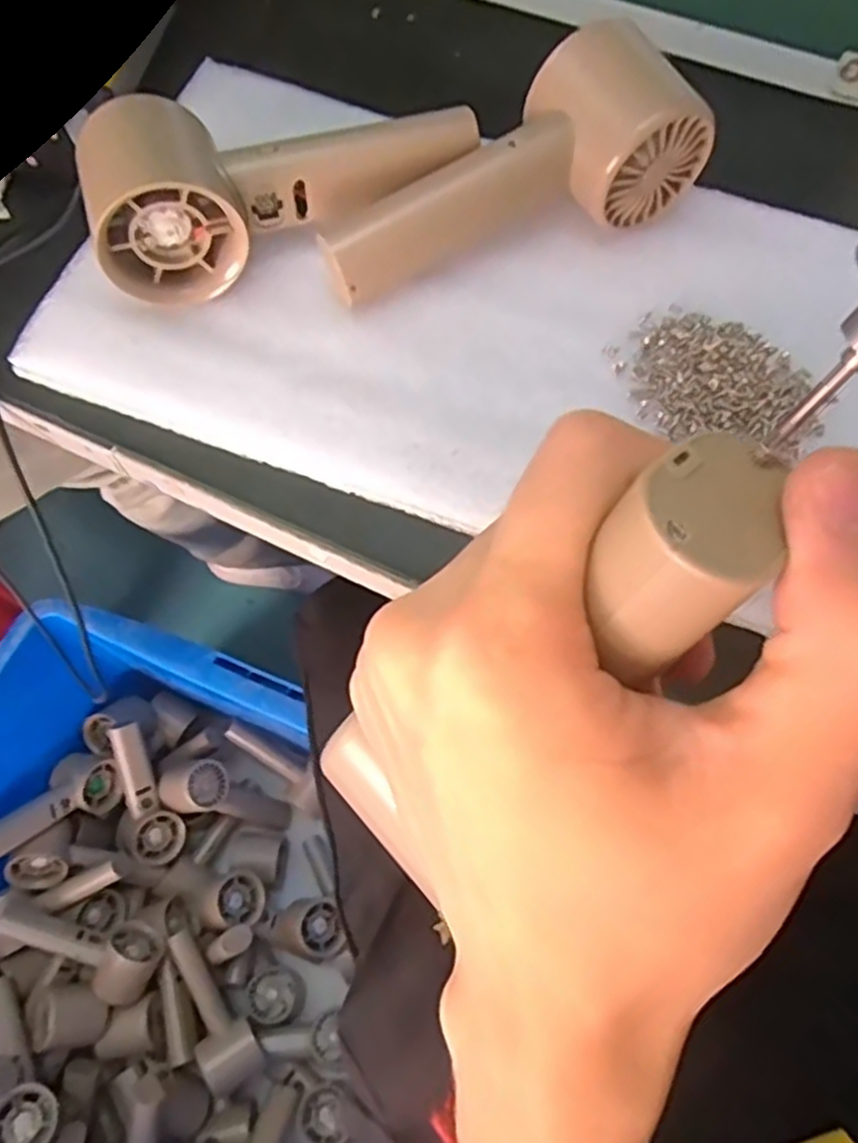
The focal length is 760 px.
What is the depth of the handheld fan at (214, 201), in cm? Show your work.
Edge pixels: (82, 127), (476, 147)
Physical span ≈ 15.7 cm
Apparent span = √((476 − 82)² + (147 − 127)²) = 395 px
Depth = focal length × physical span / apparent span = 760 × 15.7 / 395 = 30.2 cm
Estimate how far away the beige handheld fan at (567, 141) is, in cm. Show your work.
Edge pixels: (348, 305), (661, 53)
Physical span ≈ 16.7 cm
Apparent span = √((661 − 348)² + (305 − 53)²) = 402 px
Depth = focal length × physical span / apparent span = 760 × 16.7 / 402 = 31.6 cm
